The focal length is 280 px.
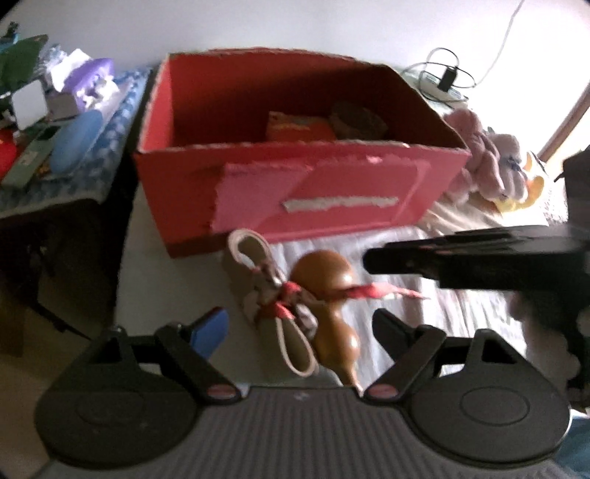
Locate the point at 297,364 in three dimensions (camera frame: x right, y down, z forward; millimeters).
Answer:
(-5, 82, 176)

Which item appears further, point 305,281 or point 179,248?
point 179,248

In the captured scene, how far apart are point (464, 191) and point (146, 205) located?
406 millimetres

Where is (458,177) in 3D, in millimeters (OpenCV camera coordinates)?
(205, -90, 315)

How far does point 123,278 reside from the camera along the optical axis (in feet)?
0.74

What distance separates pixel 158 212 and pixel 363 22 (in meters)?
0.71

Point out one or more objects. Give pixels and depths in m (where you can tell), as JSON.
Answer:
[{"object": "brown bowl", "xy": [358, 119], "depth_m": 0.366}, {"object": "brown gourd", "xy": [328, 291], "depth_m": 0.193}, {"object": "tan strap", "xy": [254, 258]}, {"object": "red packet", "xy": [299, 127], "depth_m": 0.316}, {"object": "red cardboard box", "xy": [295, 177], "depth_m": 0.196}, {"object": "red ribbon", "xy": [369, 291], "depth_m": 0.188}]

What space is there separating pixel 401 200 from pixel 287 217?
0.12 metres

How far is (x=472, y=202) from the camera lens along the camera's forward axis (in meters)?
0.39

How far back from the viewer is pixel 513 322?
0.29 metres

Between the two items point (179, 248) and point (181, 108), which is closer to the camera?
point (179, 248)

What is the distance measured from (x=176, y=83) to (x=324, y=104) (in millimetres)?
202

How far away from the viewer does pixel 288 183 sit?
20.1 cm

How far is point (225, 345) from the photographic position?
21.4cm

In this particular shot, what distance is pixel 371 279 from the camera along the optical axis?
276 millimetres

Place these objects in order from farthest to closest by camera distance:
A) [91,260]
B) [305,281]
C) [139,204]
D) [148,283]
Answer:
[91,260] → [139,204] → [148,283] → [305,281]

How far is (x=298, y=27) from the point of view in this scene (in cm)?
53.6

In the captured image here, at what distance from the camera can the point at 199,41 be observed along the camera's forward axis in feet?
1.68
